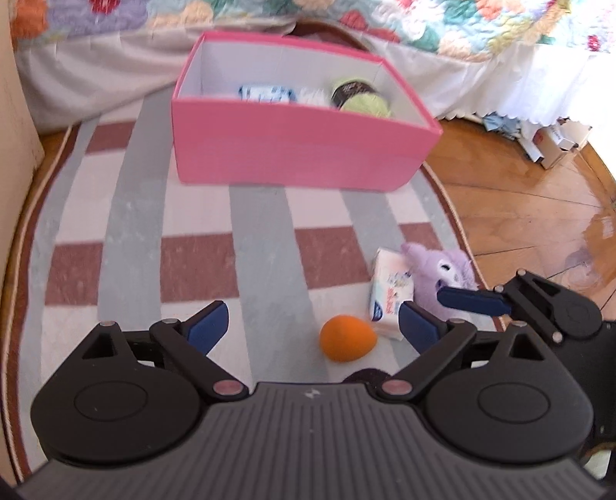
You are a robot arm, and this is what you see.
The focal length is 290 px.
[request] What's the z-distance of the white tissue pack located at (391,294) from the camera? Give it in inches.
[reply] 10.3 inches.
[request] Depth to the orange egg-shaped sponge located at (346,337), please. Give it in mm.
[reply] 219 millimeters.
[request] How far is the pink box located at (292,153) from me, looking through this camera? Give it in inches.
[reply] 11.3 inches.
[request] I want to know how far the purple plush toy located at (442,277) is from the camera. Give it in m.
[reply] 0.265 meters.
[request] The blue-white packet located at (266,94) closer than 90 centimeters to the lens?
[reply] Yes.
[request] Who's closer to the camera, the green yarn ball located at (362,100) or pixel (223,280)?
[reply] Pixel (223,280).
